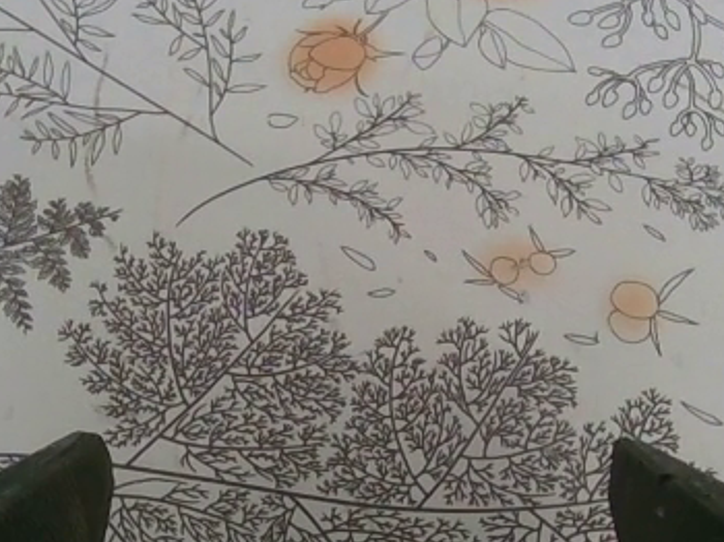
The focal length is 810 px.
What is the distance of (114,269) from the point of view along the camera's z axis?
7.15 inches

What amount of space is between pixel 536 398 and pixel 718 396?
0.041m

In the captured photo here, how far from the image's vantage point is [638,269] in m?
0.189

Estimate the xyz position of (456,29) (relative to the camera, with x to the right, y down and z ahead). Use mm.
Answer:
(23, -60, 208)

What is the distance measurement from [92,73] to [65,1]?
22 mm

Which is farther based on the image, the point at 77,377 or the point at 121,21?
the point at 121,21

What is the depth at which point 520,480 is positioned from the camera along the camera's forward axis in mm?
170

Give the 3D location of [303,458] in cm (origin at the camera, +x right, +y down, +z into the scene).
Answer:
(-1.3, 4.0, 16.9)

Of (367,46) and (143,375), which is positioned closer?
(143,375)

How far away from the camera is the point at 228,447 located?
0.169 metres

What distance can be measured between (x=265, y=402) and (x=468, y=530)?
0.051 metres

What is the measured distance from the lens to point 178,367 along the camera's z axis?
17.5 cm

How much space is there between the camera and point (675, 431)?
176 millimetres

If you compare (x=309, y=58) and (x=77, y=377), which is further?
(x=309, y=58)

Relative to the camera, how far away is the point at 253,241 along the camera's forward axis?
186 millimetres

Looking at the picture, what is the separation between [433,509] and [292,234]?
0.069m

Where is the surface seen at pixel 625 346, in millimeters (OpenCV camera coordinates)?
(59, 17, 182)

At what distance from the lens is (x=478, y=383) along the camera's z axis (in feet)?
0.582

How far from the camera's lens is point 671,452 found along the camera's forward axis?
17.4 centimetres

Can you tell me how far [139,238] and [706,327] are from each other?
13.1cm
